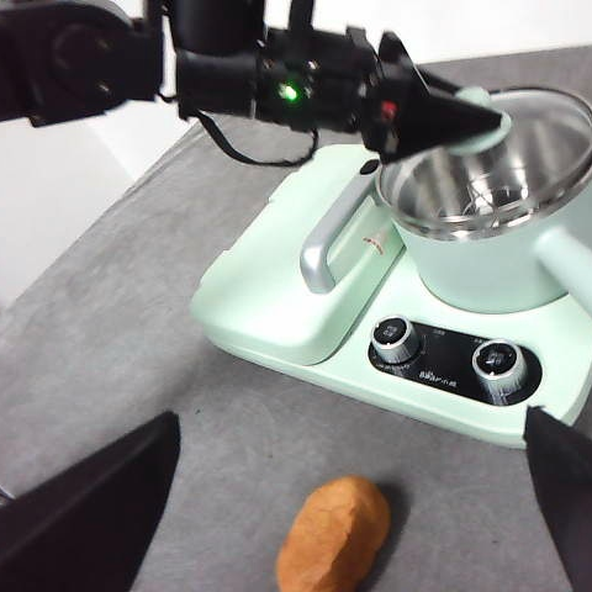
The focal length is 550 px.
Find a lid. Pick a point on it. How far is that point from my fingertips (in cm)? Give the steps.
Where the fingertips would meet: at (356, 427), depth: about 12.3 cm
Lid: at (458, 206), depth: about 41.2 cm
Forward = object depth - fingertip depth = 41.2 - 12.3 = 28.9 cm
Right of the fingertips: about 7.8 cm
Down from the fingertips: about -9.5 cm
Total distance = sqrt(forward^2 + right^2 + down^2) = sqrt(28.9^2 + 7.8^2 + (-9.5)^2) = 31.4 cm
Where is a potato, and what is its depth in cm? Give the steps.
Position in the image: (337, 533)
Opposite edges: (294, 520), (372, 559)
Size in pixels = sqrt((372 - 294)^2 + (559 - 520)^2) = 87 px
Actual size: about 5.9 cm
Distance = focal length * actual size / size in pixels = 550 * 5.9 / 87 = 37.3 cm
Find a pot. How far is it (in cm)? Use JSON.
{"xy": [502, 221], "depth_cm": 34.8}
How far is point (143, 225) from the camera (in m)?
0.851
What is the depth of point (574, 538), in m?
0.100
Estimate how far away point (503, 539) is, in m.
0.364
